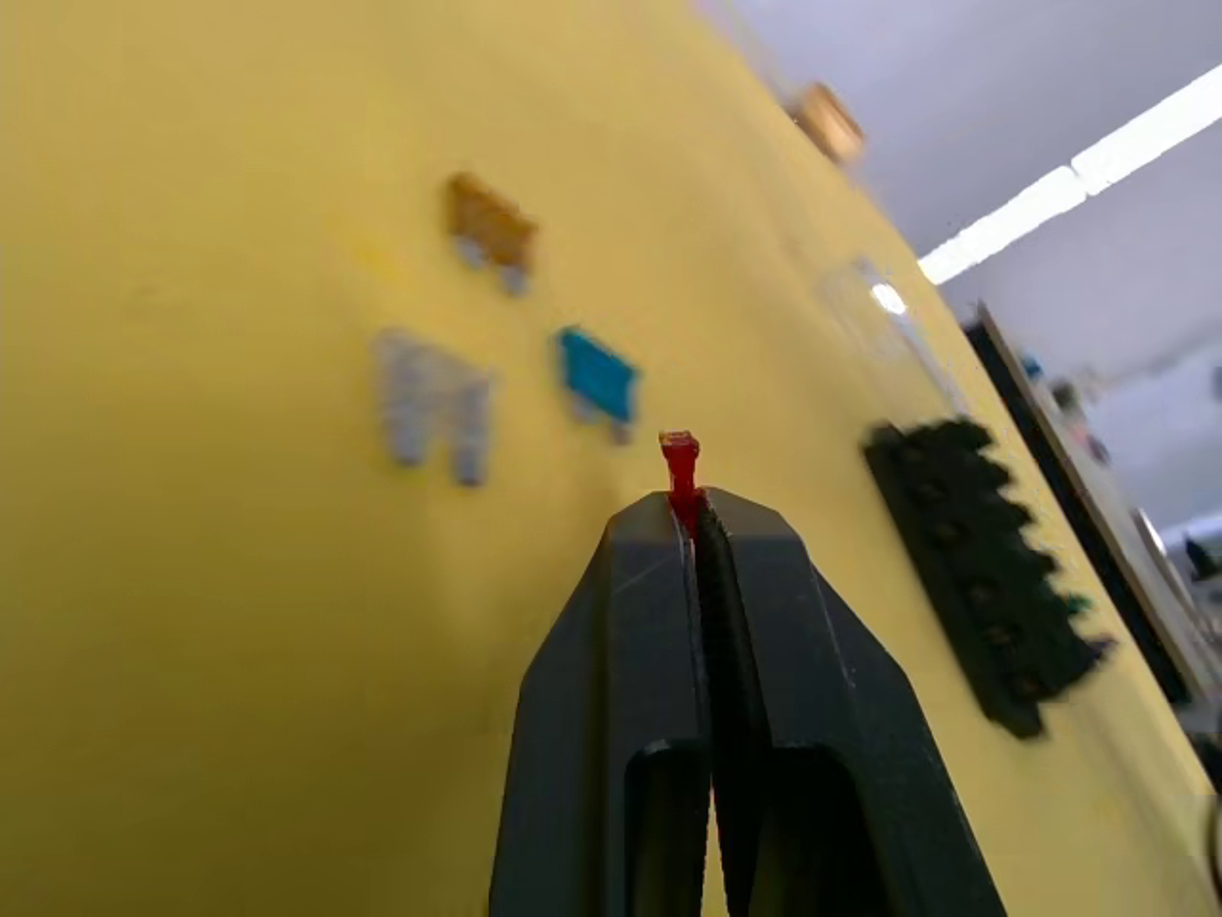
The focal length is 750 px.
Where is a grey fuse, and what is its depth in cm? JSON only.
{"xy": [434, 400], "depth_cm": 11.9}
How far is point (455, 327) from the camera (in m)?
0.13
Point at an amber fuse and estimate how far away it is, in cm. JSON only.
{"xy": [491, 224], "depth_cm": 15.8}
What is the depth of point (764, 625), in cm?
6.8
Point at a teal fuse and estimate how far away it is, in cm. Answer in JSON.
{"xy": [596, 379], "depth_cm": 15.9}
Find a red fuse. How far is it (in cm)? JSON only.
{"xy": [678, 461], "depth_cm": 10.4}
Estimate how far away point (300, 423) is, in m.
0.10
